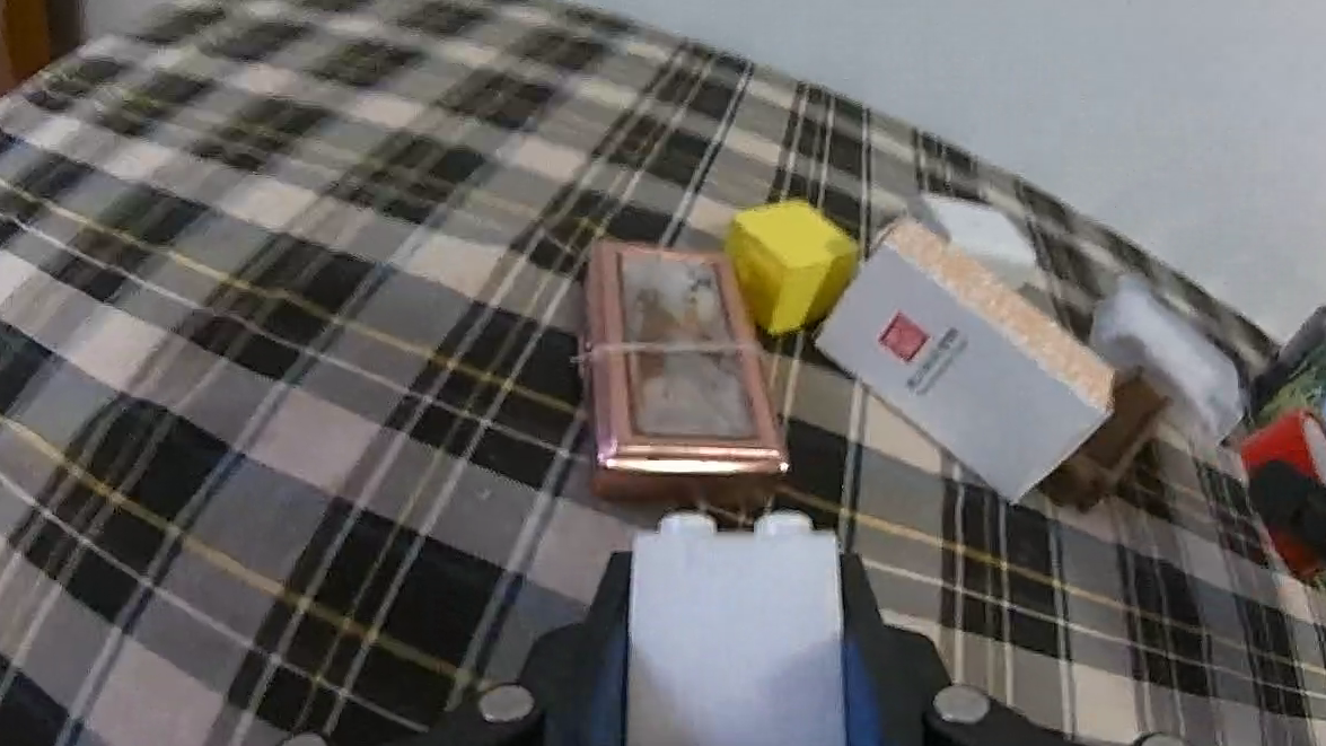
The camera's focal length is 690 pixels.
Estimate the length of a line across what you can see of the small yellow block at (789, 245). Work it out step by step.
Actual size ~ 3.8 cm
Endpoints: (773, 203), (819, 318)
Apparent size = sqrt((819 - 773)**2 + (318 - 203)**2) = 124 px
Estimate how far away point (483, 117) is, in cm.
24.0
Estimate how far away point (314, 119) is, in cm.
21.0
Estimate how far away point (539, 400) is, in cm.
16.4
